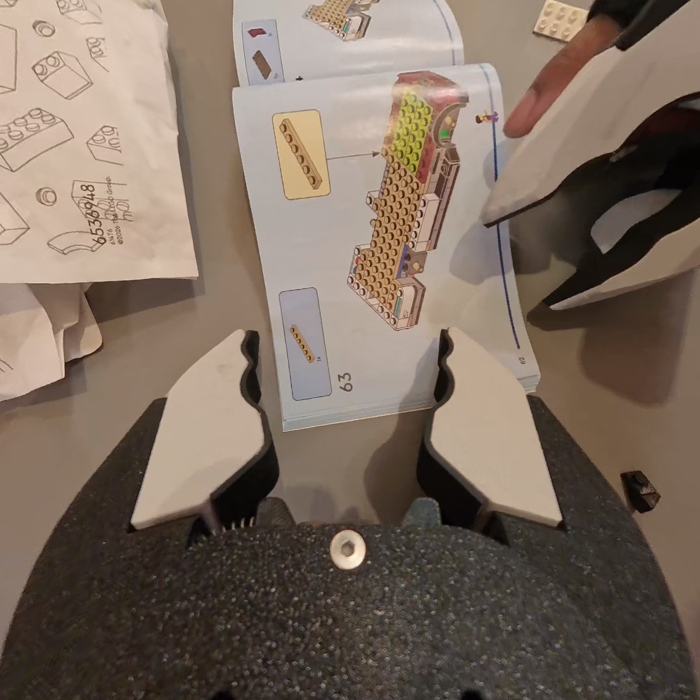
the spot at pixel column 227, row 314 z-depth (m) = 0.151
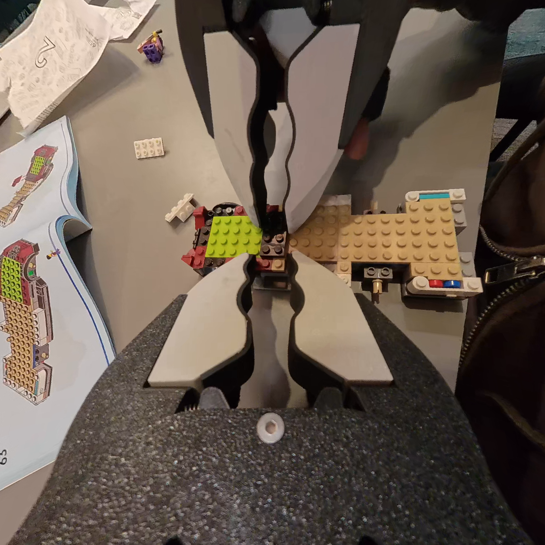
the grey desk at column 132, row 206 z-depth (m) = 0.219
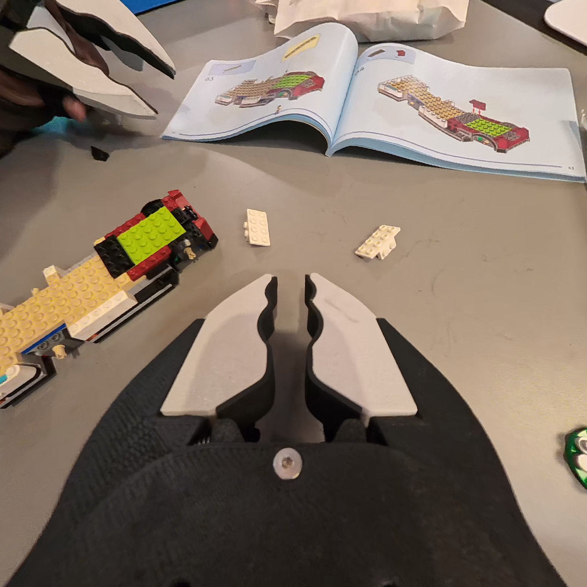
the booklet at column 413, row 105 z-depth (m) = 0.207
